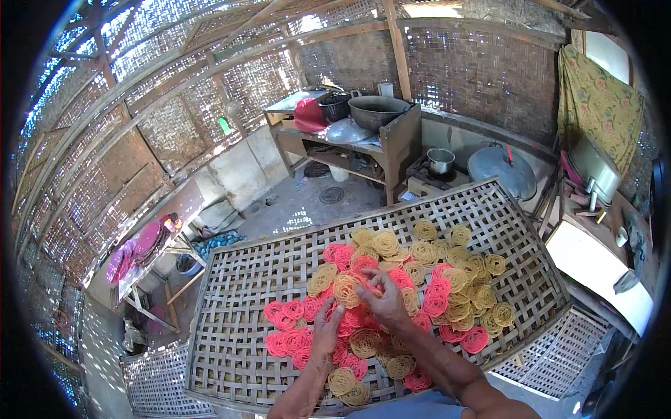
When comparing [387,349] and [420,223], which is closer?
[387,349]

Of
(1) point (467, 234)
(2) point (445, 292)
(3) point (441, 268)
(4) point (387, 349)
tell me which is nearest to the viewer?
(4) point (387, 349)

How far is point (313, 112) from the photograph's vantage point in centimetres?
164.5

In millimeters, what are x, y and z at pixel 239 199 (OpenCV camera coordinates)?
(-1066, -74, 2195)

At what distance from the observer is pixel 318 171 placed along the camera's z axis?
238.3 centimetres

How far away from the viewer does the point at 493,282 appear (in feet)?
1.417

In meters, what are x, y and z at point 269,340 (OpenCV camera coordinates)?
(-0.171, 0.345, 0.452)

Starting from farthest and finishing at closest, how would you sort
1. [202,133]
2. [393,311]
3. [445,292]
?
[202,133]
[445,292]
[393,311]

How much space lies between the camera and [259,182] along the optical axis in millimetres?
2278

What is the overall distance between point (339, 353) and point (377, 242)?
31.9 centimetres

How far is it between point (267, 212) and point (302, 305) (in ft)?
5.882

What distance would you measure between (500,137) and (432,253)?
1.190 metres

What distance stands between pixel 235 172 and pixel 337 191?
3.598 feet

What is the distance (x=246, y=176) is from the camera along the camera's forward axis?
2.147 metres

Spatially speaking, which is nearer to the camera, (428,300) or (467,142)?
(428,300)

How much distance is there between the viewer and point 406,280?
1.581ft

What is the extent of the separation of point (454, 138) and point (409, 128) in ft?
1.200

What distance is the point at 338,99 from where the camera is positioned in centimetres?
170.9

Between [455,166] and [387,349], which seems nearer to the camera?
[387,349]

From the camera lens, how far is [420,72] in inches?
49.79

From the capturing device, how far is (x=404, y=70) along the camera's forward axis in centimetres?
129.7

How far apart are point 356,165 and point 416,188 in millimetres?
546

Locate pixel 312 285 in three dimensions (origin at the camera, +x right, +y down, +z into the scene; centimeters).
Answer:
(-6.4, 21.2, 54.7)
